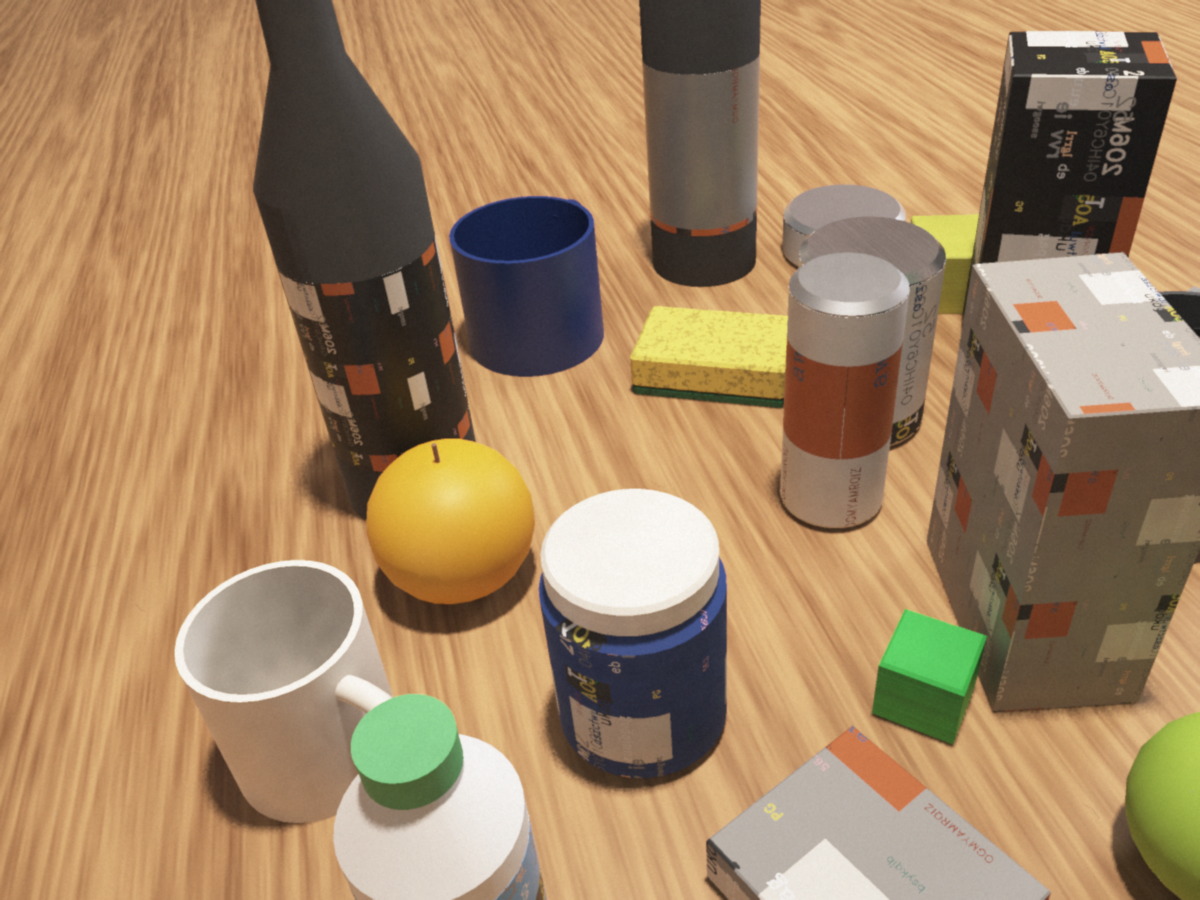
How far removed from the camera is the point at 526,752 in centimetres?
43.5

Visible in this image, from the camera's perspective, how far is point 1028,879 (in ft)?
1.146

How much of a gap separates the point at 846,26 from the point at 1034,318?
0.885m

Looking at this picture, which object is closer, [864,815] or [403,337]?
[864,815]

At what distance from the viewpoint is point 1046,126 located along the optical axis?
516 millimetres

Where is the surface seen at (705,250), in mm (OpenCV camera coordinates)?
(73, -138, 707)

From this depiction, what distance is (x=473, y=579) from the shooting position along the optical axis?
47.0 cm

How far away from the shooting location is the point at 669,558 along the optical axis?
37.5 centimetres

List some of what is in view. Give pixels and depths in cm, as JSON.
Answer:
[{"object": "jar", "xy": [636, 631], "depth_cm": 36.3}, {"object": "box", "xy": [1072, 144], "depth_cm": 51.8}]

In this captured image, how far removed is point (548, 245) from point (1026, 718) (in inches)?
16.62

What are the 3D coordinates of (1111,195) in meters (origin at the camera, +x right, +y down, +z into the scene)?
(0.264, -0.131, 0.528)

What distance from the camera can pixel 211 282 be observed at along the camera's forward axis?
79.0 centimetres

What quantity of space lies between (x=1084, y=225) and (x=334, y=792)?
463 mm

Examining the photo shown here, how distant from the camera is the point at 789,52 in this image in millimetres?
1095

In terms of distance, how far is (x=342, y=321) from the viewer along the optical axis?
0.471 m

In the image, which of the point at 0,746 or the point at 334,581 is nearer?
the point at 334,581

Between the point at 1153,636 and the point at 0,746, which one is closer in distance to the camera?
the point at 1153,636

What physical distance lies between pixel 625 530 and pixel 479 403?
10.60 inches
